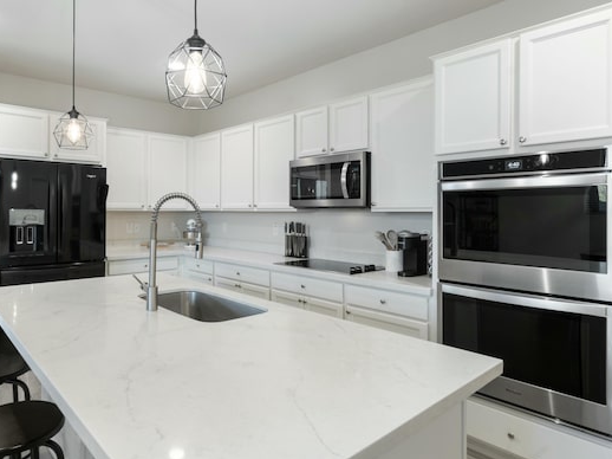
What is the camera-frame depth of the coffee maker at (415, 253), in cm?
298.2
